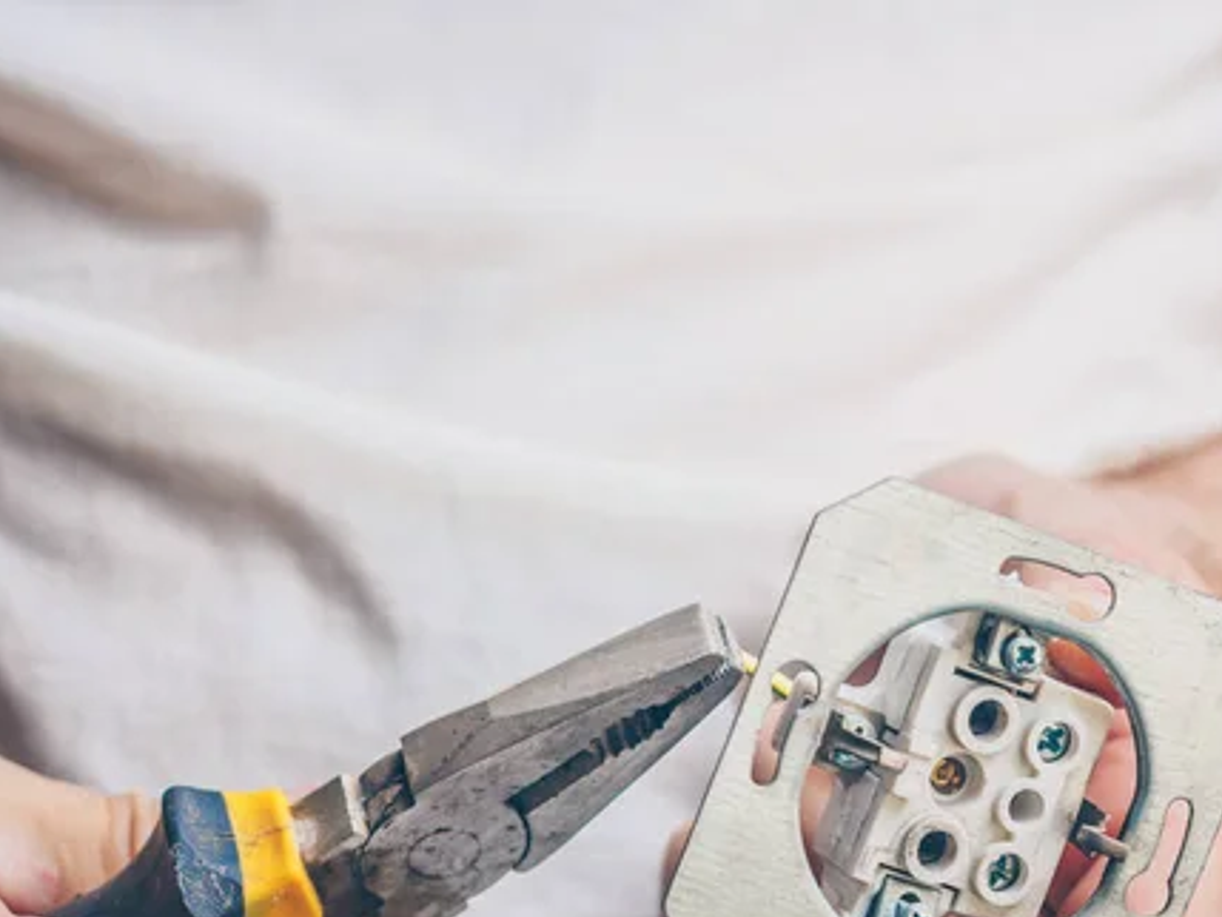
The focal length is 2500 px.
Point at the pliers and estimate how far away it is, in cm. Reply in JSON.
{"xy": [405, 835], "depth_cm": 36.0}
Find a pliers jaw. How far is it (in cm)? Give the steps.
Position in the image: (505, 778)
Endpoints: (323, 892), (727, 636)
Span in the image = √((727 - 323)² + (892 - 636)²) = 478 px
Real span ≈ 6.9 cm
Depth = focal length · real span / span in the image = 2500 · 6.9 / 478 = 36.1 cm
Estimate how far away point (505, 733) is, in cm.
35.1
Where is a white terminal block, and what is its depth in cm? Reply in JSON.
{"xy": [958, 778], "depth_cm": 36.1}
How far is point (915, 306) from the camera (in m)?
0.512
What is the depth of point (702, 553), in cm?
48.1
